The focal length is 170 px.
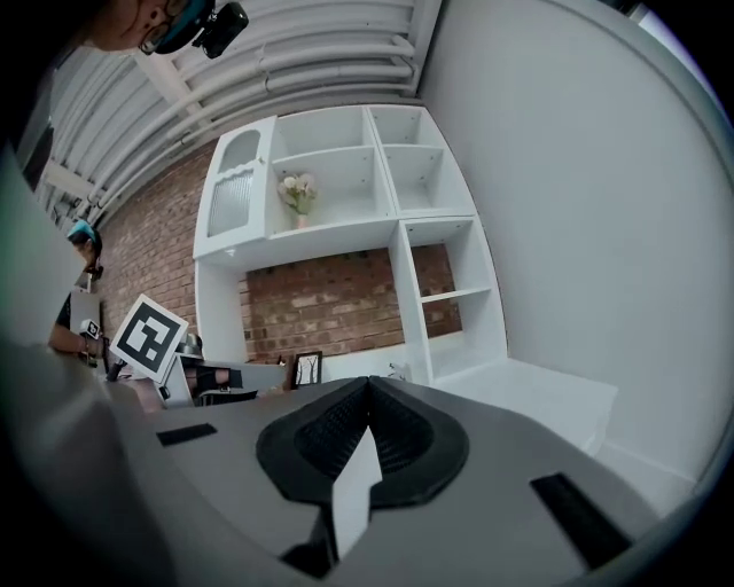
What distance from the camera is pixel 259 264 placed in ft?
2.150

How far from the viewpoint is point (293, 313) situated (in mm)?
760

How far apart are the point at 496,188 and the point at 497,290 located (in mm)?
331

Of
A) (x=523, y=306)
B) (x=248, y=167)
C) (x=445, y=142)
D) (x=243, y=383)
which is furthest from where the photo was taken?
(x=445, y=142)

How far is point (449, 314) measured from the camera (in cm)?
79.8

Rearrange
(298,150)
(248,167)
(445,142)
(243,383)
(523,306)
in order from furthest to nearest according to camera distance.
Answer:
(298,150), (445,142), (248,167), (523,306), (243,383)

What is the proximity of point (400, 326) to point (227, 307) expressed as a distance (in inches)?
29.41

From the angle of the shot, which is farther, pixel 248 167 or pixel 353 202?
pixel 353 202

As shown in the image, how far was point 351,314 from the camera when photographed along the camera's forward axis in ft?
2.538

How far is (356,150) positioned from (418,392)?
74.4 cm

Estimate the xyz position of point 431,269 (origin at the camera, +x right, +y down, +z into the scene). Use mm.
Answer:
(308, -110, 816)

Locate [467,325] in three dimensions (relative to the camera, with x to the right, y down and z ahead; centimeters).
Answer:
(41.2, 13.6, 66.3)

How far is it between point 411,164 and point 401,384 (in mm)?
836

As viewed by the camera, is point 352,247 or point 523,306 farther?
point 352,247

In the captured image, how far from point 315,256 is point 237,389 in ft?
2.034

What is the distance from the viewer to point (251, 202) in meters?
0.465

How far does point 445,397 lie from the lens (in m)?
0.073

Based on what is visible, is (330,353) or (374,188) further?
(330,353)

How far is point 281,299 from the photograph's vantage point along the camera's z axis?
763 mm

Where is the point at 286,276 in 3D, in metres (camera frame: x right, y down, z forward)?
(-0.392, -0.074, 0.775)

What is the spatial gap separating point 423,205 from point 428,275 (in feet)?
1.127

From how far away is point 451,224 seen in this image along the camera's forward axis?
0.544m

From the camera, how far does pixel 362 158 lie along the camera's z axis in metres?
0.582
